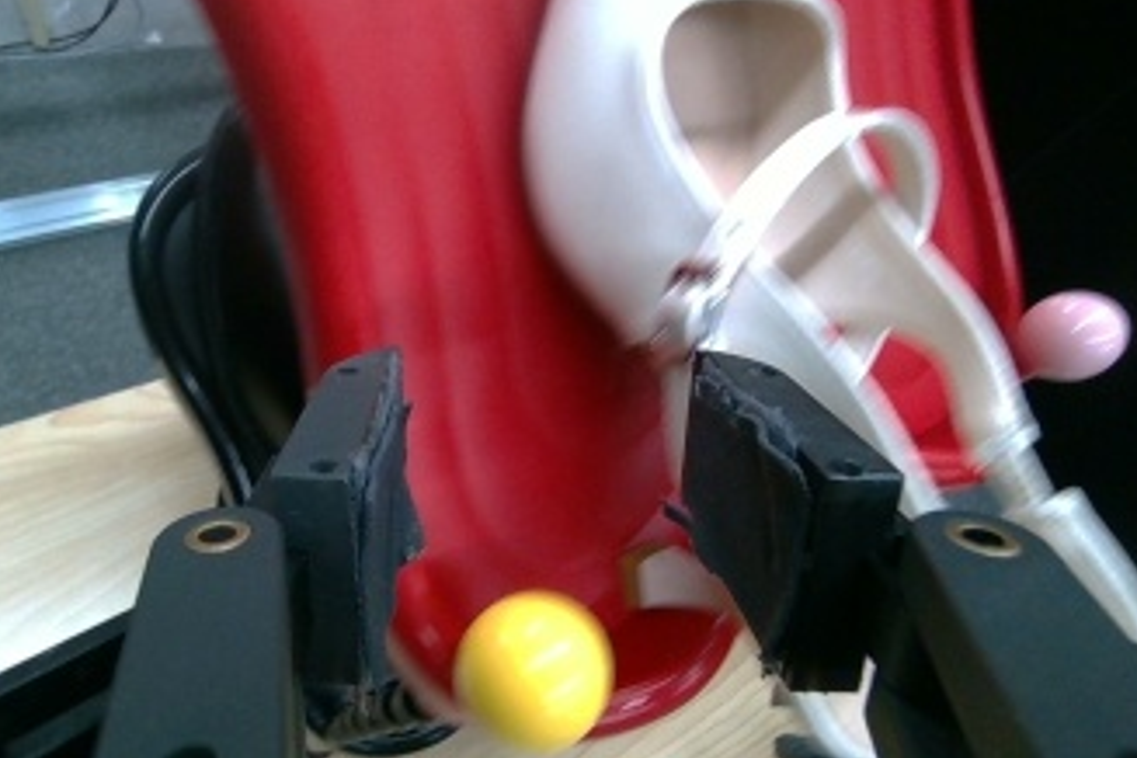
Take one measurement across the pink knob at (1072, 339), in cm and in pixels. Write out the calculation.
Physical size: about 3.1 cm
Opposite edges: (1072, 293), (1072, 380)
Size in the image = 380 - 293 = 87 px
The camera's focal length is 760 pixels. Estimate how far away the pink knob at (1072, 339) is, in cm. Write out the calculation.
Distance from the camera = focal length * physical size / size in the image = 760 * 3.1 / 87 = 27.1 cm
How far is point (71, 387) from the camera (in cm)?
113.5
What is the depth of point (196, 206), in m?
0.32
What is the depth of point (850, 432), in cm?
8.3
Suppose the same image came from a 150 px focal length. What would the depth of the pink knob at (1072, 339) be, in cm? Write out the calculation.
Distance from the camera = focal length * physical size / size in the image = 150 * 3.1 / 87 = 5.3 cm
